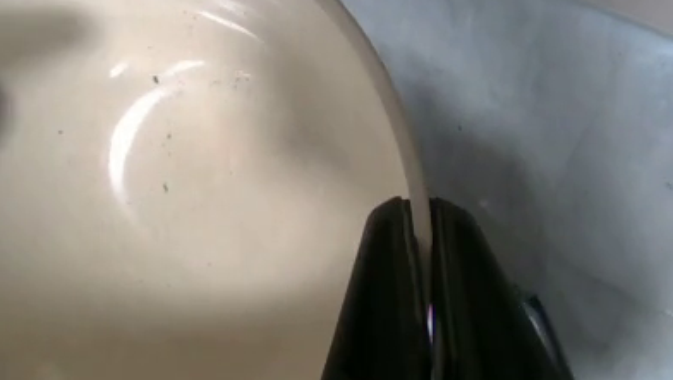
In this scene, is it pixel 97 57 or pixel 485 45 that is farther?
pixel 485 45

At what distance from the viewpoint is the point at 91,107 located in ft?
0.616

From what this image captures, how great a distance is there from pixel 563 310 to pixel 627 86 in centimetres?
26.7

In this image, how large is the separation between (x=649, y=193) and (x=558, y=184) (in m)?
0.099

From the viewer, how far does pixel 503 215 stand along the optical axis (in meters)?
0.658

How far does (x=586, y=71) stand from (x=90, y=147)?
55.9cm

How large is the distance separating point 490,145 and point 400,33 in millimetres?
168

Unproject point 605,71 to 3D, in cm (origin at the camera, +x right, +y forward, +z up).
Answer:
(29.5, 60.1, 13.0)

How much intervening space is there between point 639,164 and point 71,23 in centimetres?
59.7

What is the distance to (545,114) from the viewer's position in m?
0.628

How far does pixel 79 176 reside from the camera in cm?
19.4

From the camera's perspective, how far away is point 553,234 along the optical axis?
0.643 m

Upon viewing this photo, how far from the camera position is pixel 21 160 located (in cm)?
18.8

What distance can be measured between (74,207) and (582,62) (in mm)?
567

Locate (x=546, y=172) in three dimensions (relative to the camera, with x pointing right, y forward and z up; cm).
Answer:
(24.5, 63.7, 2.0)

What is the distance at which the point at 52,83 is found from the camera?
0.182m

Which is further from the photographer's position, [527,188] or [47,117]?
[527,188]

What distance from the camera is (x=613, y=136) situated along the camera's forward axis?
0.607m

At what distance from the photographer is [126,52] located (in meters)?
0.180

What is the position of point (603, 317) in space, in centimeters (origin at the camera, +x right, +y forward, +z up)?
(32.0, 63.8, -15.2)
